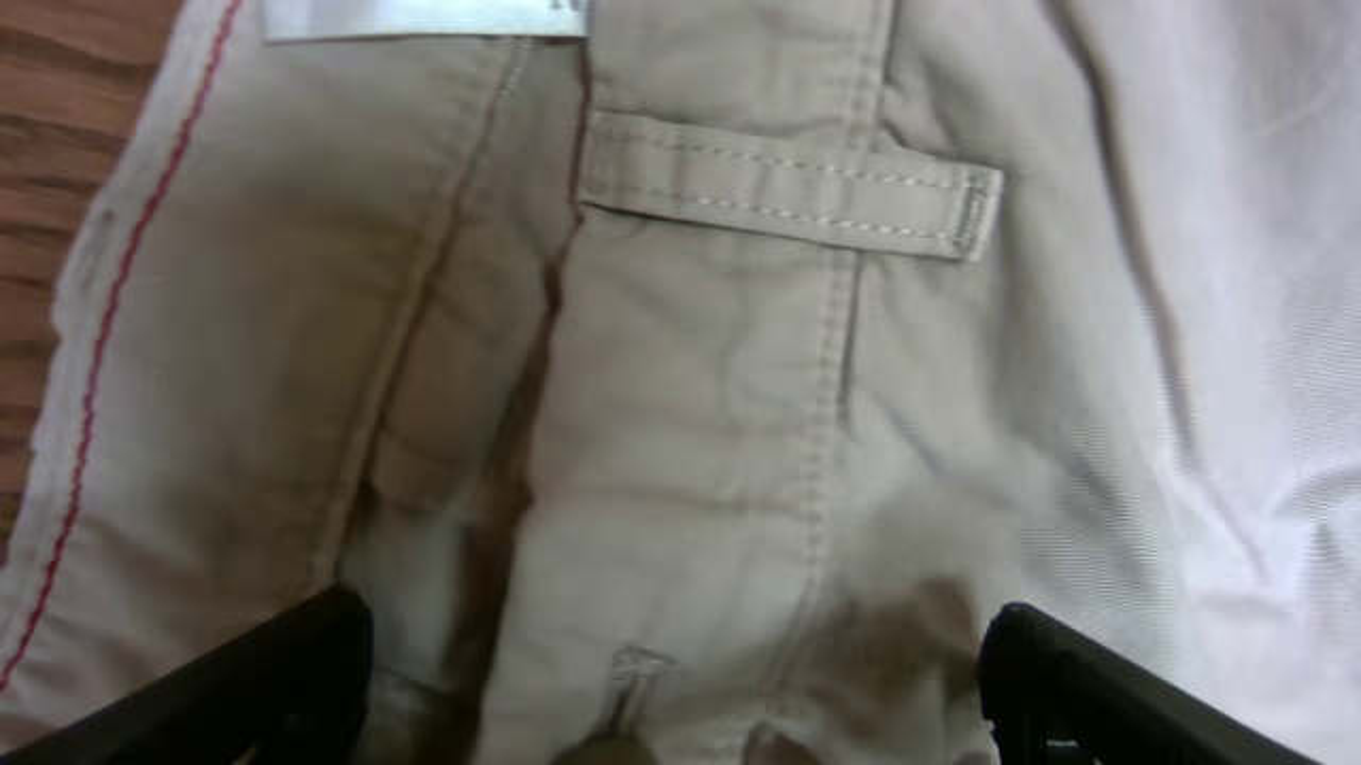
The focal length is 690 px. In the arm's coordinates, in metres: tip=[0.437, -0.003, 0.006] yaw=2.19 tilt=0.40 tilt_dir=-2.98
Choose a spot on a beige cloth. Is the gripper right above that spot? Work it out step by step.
Beige cloth: pixel (904, 256)
Where the gripper would land: (675, 628)
Offset right in the picture ~ 0.034 m
Offset up in the picture ~ 0.052 m
Picture right, in the arm's axes = (cos(yaw), sin(yaw)) = (cos(2.19), sin(2.19)) = (-0.580, 0.814)
Picture up, in the arm's axes = (-sin(yaw), cos(yaw)) = (-0.814, -0.580)
Move = offset right * picture right + offset up * picture up = 0.034 * (-0.580, 0.814) + 0.052 * (-0.814, -0.580) = (-0.062, -0.002) m
Goal = tip + move = (0.437, -0.003) + (-0.062, -0.002) = (0.375, -0.005) m
Distance to move = sqrt((-0.062)**2 + (-0.002)**2) = 0.062 m
Lined up (within 0.02 m)? 0.062 >= 0.02, so no
